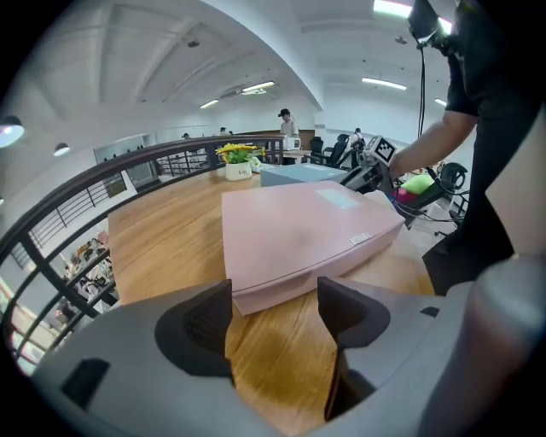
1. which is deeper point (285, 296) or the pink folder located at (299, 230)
The pink folder located at (299, 230).
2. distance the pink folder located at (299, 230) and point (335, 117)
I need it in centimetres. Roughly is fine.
551 cm.
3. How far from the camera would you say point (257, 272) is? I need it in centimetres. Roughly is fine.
12 cm.
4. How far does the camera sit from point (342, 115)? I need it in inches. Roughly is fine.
140 in.
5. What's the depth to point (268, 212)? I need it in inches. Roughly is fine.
6 in.
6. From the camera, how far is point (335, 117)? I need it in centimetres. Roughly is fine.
370 cm.
